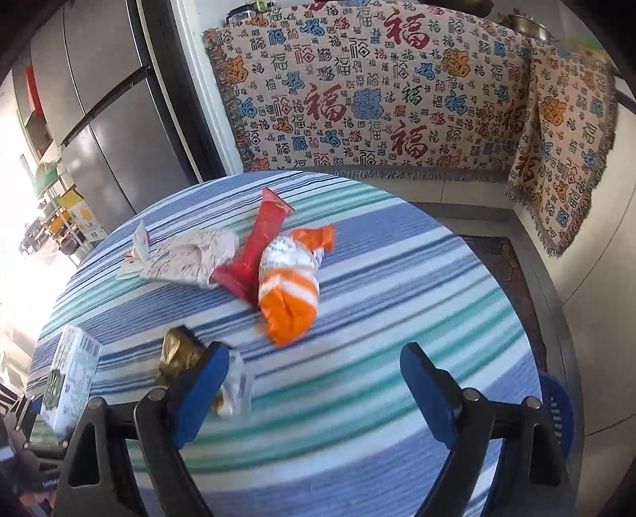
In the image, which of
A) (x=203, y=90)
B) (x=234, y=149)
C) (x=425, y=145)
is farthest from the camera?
(x=234, y=149)

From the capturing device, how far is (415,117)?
55.0cm

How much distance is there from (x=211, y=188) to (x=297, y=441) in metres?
0.360

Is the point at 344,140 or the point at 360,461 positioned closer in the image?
the point at 360,461

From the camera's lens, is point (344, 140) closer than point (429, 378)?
No

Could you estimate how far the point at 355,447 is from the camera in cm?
12.1

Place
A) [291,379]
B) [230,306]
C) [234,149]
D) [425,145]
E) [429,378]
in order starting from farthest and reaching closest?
1. [234,149]
2. [425,145]
3. [230,306]
4. [291,379]
5. [429,378]

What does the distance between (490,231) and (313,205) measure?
89.5 centimetres

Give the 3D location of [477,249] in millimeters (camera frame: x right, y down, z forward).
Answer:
(605, -97, 760)

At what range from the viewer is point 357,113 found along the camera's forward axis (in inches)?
22.62

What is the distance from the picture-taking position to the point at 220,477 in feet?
0.365

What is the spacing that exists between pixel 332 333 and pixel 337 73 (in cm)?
65.7

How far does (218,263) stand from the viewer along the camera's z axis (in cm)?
18.5

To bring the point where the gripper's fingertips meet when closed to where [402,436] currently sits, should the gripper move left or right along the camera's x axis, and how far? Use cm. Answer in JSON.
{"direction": "right", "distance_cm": 5.3}

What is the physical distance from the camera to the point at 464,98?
0.461 m

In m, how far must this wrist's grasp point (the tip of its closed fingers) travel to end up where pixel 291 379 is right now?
0.045

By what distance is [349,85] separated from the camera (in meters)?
0.508

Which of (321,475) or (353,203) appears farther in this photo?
(353,203)

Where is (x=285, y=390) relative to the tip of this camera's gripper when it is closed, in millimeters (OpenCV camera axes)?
(-20, 40, 21)

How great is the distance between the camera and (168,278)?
18.2 centimetres

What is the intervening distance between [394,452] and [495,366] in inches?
3.72

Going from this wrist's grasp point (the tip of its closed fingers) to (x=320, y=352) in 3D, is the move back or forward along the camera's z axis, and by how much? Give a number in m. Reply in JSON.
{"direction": "forward", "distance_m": 0.036}

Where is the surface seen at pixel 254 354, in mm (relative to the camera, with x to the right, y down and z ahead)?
(-44, 58, 169)

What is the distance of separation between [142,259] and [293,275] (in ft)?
0.680

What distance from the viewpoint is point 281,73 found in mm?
498

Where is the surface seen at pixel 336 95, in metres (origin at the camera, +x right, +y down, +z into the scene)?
(0.060, -0.493, 0.539)

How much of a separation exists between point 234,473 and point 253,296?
0.444 ft
